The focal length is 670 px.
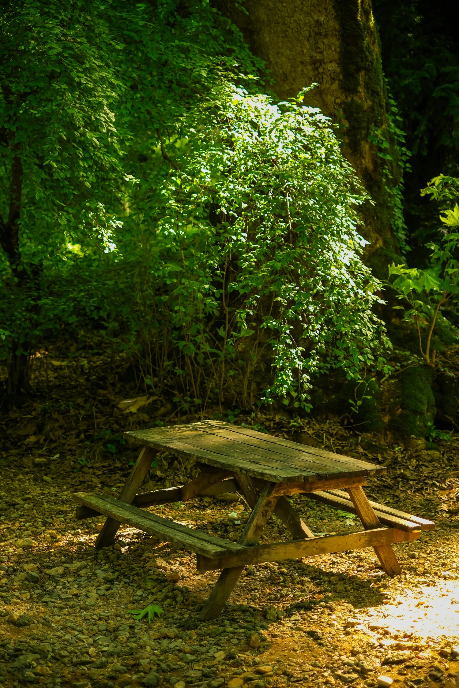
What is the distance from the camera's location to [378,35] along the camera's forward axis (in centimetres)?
830

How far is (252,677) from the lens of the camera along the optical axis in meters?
3.05

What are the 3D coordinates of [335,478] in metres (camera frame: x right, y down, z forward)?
(0.59, 0.75, 3.76)

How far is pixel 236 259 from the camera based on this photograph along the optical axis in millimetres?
6812

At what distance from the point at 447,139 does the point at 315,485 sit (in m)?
7.53

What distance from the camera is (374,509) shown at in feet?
14.2

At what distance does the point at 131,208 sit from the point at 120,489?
8.63ft

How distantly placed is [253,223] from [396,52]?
5.52 meters

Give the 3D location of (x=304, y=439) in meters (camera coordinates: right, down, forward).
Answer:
(0.74, 0.95, 6.68)

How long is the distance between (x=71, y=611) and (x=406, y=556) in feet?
7.34

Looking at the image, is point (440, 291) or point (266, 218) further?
point (440, 291)

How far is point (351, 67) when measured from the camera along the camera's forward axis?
770 cm

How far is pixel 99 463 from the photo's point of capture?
6595mm

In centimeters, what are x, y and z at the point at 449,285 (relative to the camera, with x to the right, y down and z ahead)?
(223, -59, 683)

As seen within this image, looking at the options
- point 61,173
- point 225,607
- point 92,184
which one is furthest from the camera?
point 92,184

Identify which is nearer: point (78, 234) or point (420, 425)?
point (78, 234)

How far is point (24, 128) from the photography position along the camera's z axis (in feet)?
15.9

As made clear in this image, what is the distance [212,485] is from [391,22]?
7930 mm

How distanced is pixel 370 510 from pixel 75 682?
1.95m

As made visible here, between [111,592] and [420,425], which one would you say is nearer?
[111,592]

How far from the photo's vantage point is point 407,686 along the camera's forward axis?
2943 mm

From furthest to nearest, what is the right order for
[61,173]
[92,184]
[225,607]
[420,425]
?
[420,425]
[92,184]
[61,173]
[225,607]

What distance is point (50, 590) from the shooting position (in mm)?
3957
